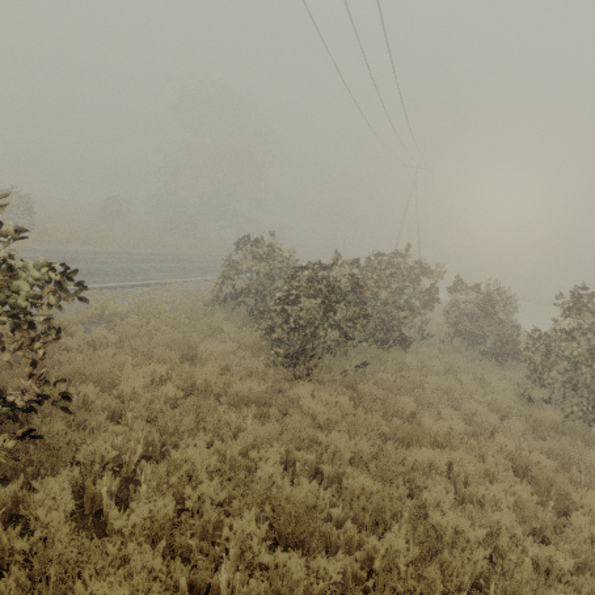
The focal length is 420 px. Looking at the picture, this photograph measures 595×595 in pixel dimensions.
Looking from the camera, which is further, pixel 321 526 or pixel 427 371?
pixel 427 371

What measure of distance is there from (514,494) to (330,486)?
3165 millimetres

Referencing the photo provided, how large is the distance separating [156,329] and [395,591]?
861 centimetres

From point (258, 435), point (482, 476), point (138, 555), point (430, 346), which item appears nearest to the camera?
point (138, 555)

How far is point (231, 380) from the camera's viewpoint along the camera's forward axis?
8.69 meters

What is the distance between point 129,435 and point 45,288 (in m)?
2.39

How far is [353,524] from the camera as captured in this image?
5.31 metres

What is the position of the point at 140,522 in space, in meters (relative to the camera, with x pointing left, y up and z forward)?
(1.59, -2.29, 4.77)

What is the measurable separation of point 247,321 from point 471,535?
10.1 metres

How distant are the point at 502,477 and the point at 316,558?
4293 millimetres

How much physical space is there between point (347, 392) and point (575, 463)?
474cm

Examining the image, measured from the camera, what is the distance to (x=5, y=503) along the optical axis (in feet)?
16.7

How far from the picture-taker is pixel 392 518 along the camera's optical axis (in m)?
5.56

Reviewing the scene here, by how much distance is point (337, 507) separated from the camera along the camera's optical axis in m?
5.95

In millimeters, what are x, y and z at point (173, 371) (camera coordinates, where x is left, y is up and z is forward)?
(2417, -1426, 8811)

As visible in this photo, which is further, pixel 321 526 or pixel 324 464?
pixel 324 464

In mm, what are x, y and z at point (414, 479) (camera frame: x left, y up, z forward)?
(-1892, -2847, 6819)

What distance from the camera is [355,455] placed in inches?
279

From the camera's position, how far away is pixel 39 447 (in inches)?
219

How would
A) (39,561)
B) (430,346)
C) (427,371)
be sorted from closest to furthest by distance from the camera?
(39,561) → (427,371) → (430,346)

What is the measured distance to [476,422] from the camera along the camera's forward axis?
31.0ft

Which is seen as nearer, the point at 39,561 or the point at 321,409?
the point at 39,561

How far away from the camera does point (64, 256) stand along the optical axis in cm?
1926
